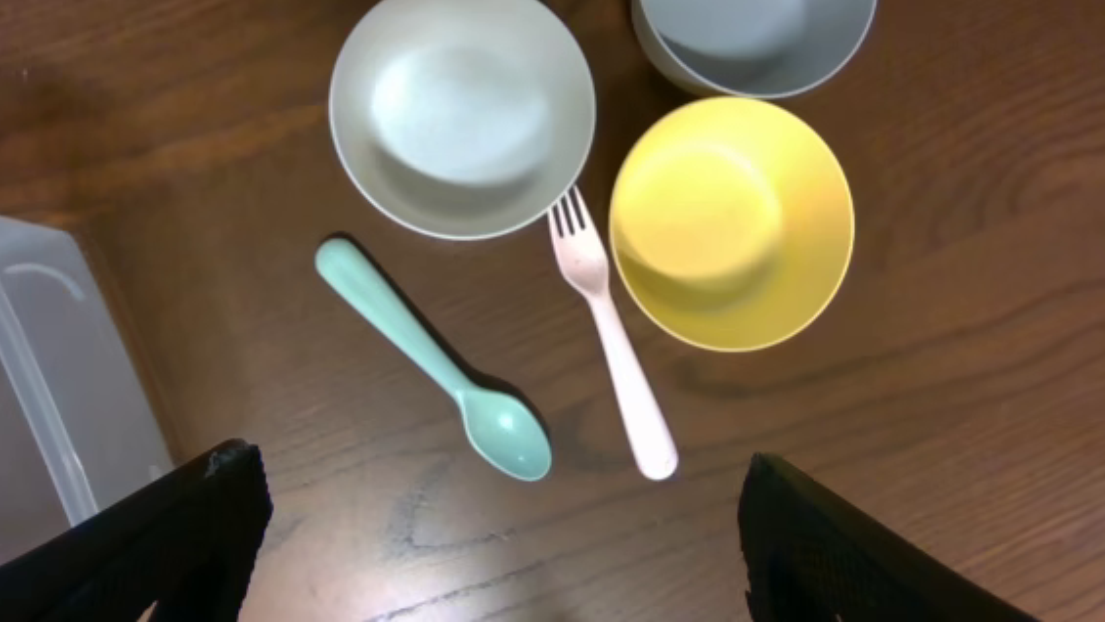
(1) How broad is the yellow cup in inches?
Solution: 4.7
